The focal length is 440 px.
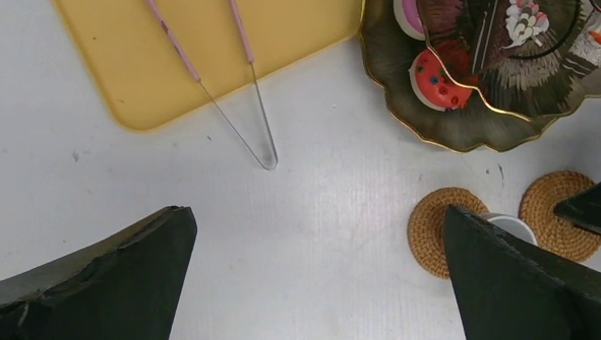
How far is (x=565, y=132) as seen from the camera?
0.488 m

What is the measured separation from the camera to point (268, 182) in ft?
1.518

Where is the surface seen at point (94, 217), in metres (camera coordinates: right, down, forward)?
(-0.206, 0.048, 0.450)

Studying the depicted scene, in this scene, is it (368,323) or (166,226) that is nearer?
(166,226)

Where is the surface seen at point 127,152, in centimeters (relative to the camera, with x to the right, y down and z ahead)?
(-17.4, -1.8, 45.3)

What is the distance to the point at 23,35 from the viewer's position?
448mm

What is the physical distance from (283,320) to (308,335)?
31 mm

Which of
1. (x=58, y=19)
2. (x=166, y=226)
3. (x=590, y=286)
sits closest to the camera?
(x=590, y=286)

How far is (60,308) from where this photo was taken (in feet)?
0.256

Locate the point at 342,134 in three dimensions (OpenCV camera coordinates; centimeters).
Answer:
(4.5, -3.8, 46.8)

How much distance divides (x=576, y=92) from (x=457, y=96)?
114 millimetres

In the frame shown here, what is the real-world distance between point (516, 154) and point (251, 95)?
0.982 feet

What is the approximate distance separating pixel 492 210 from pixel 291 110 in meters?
0.248

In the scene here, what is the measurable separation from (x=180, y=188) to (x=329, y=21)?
0.234m

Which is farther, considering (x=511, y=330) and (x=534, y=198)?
(x=534, y=198)

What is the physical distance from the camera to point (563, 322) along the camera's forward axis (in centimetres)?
7.3

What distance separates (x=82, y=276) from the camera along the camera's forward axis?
0.089 metres

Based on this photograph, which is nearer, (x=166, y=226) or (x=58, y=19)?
(x=166, y=226)

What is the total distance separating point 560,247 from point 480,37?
28.7 cm

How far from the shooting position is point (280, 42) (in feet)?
1.517

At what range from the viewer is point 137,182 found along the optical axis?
1.489ft

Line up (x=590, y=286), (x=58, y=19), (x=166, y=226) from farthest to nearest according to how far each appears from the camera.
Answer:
(x=58, y=19)
(x=166, y=226)
(x=590, y=286)

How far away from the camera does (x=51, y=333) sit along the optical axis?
75 millimetres
